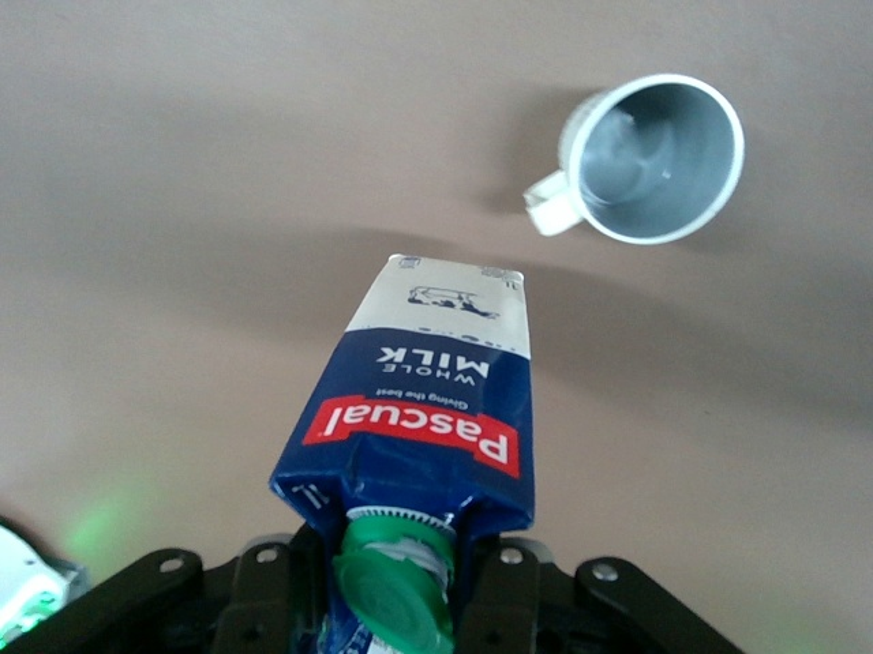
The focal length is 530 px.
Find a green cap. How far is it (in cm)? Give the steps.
Pixel: (398, 600)
Endpoints: (339, 585), (440, 584)
Span in the image = sqrt((440 - 339)**2 + (585 - 584)**2) = 101 px
Actual span ~ 2.3 cm
Distance from the camera = focal length * actual span / span in the image = 530 * 2.3 / 101 = 12.1 cm
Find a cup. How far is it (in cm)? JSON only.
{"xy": [649, 149], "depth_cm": 35.0}
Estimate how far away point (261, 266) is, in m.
0.41
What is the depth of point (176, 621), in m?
0.10
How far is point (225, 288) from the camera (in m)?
0.42
